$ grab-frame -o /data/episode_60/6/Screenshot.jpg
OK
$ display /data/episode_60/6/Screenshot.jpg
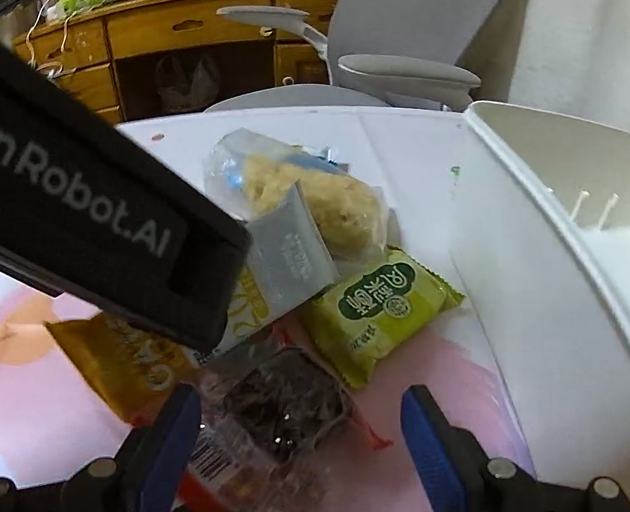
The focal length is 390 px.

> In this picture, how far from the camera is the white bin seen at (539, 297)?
12.9 cm
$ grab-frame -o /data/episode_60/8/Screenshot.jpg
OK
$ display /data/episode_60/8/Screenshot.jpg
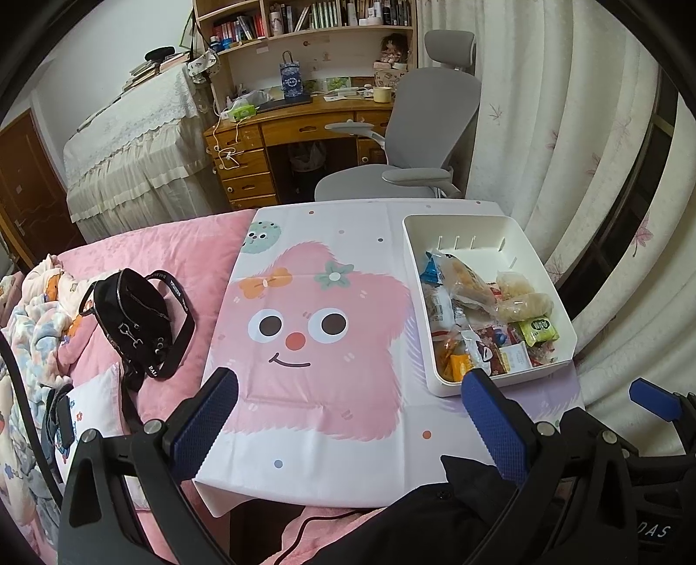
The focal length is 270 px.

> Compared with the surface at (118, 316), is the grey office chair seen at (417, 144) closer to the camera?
no
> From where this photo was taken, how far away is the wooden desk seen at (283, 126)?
120.3 cm
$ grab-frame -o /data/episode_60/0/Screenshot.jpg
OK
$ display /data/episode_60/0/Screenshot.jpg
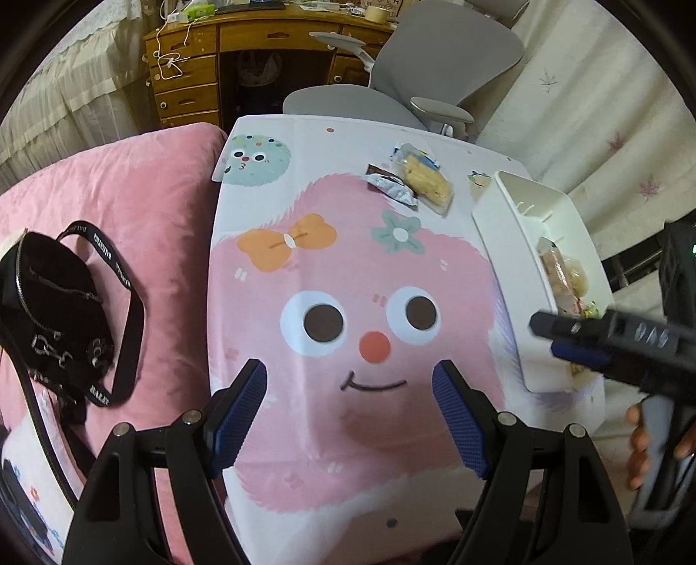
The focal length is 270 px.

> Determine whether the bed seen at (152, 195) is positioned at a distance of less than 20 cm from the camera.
no
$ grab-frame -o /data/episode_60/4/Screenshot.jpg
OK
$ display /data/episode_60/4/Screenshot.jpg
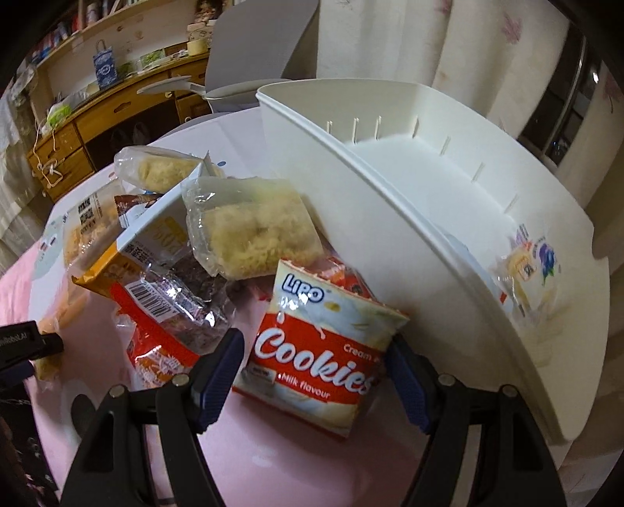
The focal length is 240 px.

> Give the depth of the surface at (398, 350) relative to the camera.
9.5 cm
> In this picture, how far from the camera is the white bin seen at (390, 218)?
9.7 cm
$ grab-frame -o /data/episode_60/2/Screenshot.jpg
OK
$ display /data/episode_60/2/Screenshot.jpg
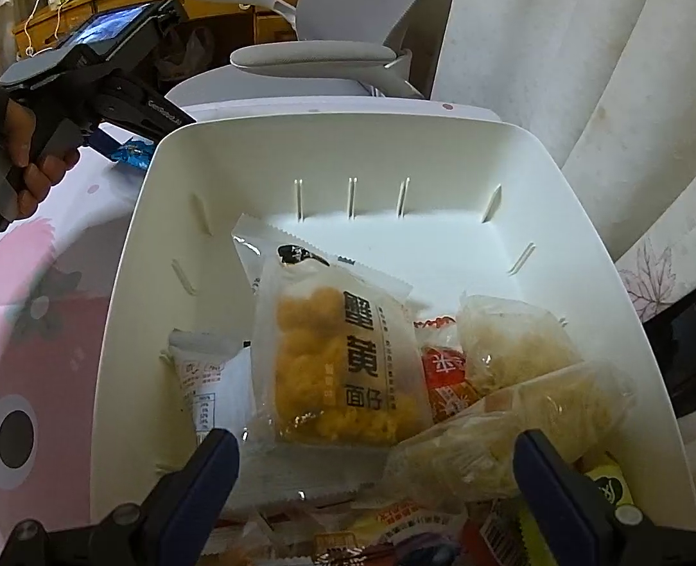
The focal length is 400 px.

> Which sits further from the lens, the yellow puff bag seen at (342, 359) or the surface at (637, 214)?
the surface at (637, 214)
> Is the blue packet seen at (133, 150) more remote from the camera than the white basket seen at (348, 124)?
yes
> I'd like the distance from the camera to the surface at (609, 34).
22.3 cm
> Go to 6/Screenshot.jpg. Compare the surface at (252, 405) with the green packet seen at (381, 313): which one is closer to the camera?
the surface at (252, 405)
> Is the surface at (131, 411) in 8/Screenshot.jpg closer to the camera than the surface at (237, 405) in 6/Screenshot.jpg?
no
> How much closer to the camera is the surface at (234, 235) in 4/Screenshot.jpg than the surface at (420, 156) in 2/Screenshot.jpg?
13.6 cm
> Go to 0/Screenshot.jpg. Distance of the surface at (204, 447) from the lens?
6.4 cm
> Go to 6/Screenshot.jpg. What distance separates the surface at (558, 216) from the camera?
11.3 cm
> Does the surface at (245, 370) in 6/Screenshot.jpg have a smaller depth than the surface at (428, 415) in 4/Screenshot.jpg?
no
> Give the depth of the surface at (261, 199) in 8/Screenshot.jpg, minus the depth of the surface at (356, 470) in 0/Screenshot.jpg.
132.5 cm
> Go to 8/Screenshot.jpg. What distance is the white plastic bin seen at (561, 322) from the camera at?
32.8 cm
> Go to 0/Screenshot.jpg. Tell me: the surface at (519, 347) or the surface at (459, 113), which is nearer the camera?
the surface at (519, 347)
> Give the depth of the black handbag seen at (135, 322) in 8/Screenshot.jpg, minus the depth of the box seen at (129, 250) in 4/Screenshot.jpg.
37.4 cm
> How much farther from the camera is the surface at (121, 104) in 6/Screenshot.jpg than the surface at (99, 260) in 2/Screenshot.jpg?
80.2 cm
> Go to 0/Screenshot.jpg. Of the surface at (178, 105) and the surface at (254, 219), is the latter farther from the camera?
no
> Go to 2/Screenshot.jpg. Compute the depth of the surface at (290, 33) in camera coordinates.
98.2 cm
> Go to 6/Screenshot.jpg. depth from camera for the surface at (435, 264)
21.8 cm
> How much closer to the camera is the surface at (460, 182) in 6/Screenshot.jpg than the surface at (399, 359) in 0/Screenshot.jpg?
8.2 cm
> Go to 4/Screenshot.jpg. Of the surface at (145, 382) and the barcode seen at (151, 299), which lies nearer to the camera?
the surface at (145, 382)
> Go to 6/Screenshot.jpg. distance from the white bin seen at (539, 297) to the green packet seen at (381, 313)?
7.1 cm
